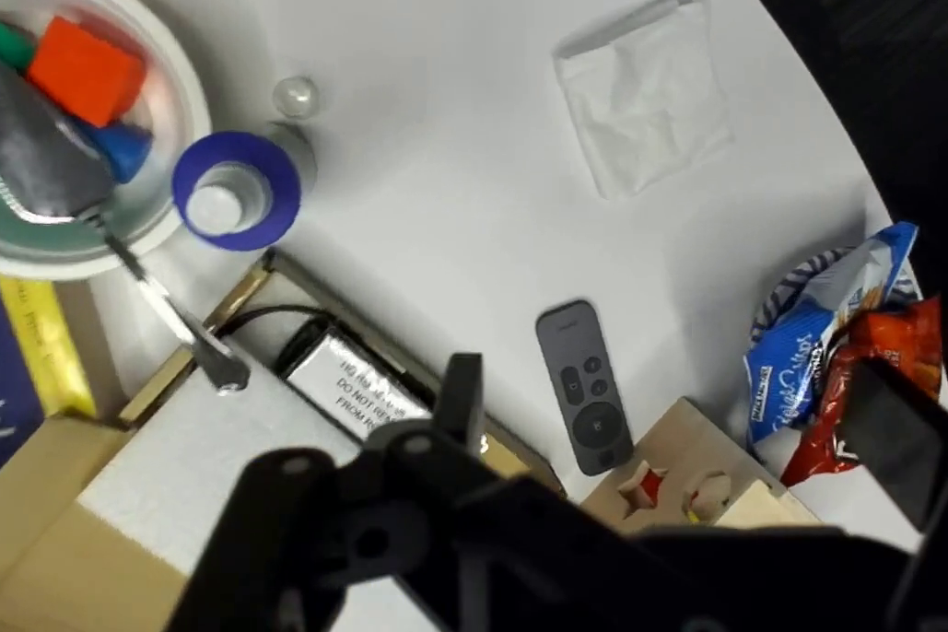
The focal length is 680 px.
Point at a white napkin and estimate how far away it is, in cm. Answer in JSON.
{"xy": [646, 100], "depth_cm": 45.2}
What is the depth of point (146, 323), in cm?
41.8
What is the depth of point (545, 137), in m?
0.450
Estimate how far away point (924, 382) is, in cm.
49.5
